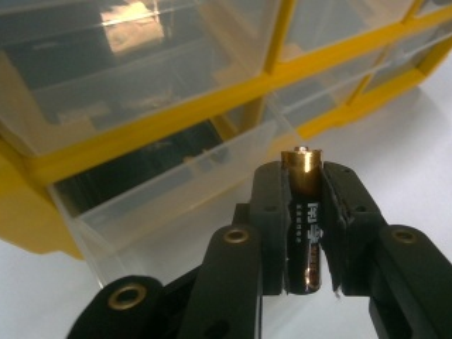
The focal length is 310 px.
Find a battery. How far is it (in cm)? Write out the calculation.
Pixel: (300, 160)
Endpoints: (301, 147), (301, 293)
Apparent span = 293 - 147 = 146 px
Actual span ~ 4.5 cm
Distance = focal length * actual span / apparent span = 310 * 4.5 / 146 = 9.6 cm
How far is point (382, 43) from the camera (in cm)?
21.3
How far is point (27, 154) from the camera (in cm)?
11.5
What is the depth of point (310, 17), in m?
0.157
